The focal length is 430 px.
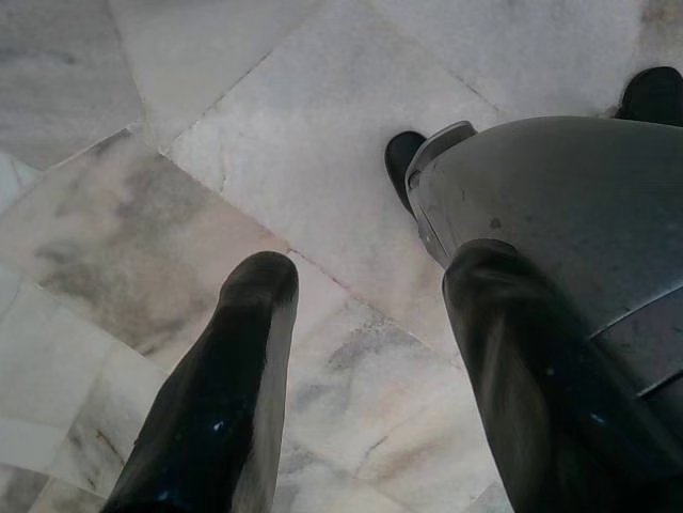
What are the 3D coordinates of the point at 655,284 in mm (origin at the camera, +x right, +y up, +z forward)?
(57, -4, 78)

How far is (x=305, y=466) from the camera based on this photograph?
71.4cm

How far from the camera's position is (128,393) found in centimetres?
69.4

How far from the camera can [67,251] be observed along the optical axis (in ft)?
2.074

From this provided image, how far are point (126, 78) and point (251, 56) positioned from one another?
17.0 cm

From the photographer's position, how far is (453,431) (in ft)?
2.220

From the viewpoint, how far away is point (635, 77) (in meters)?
0.529

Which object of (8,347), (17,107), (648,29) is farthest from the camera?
(8,347)

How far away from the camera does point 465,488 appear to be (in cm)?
70.6

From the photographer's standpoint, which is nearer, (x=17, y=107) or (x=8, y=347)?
(x=17, y=107)

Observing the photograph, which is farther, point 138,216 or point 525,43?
point 138,216

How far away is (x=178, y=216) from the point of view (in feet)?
1.987

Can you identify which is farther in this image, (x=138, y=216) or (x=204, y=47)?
(x=138, y=216)

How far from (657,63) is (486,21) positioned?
8.55 inches

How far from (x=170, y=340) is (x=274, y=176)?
0.305 metres

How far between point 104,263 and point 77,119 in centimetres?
20.5

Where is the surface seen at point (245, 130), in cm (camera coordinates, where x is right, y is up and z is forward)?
(-13.2, 17.3, 56.8)

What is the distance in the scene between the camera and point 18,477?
0.764m

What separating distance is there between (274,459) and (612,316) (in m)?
0.066

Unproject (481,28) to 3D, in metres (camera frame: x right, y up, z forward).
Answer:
(0.167, 0.286, 0.523)

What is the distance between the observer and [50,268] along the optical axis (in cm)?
64.1

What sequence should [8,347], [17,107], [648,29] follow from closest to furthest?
[648,29] → [17,107] → [8,347]

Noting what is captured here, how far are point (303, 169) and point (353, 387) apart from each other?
13.31 inches
